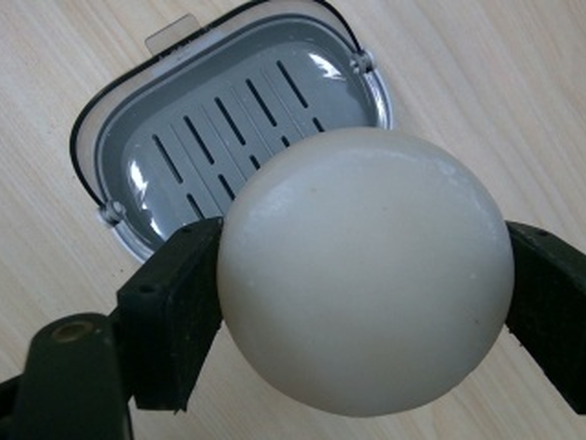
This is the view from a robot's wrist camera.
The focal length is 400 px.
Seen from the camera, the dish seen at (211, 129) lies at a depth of 0.20m.
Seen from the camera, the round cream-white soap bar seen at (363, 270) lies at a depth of 0.08m.
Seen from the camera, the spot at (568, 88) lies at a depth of 0.21m.
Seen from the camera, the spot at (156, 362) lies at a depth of 0.07m.
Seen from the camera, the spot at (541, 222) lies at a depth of 0.22m.
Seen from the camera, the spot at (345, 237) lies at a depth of 0.08m.
